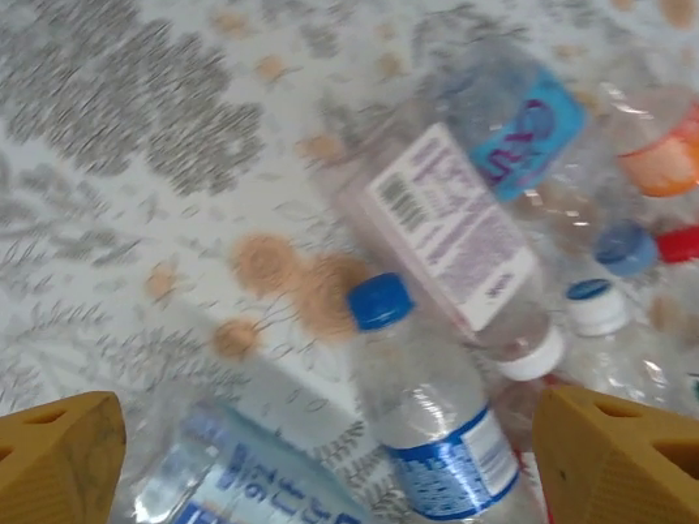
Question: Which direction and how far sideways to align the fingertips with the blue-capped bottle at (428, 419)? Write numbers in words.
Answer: right five centimetres

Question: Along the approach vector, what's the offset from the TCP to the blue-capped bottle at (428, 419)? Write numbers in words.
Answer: ten centimetres

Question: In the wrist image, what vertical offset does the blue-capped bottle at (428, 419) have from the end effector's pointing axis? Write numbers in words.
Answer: down eleven centimetres

